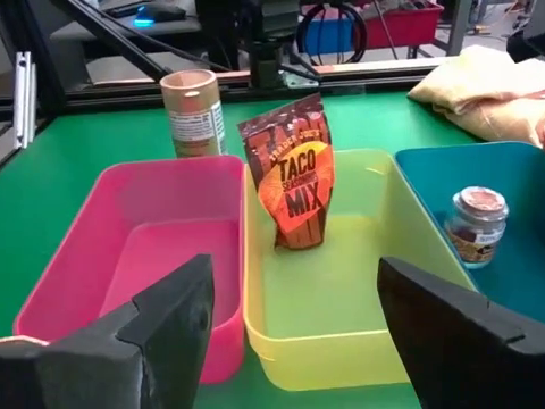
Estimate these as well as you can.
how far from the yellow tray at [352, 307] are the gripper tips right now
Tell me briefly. The yellow tray sits 0.176m from the gripper's fingertips.
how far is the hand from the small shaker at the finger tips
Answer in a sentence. The distance from the fingertips to the small shaker is 0.212m.
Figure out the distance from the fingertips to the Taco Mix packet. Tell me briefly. Distance from the fingertips to the Taco Mix packet: 0.171m.
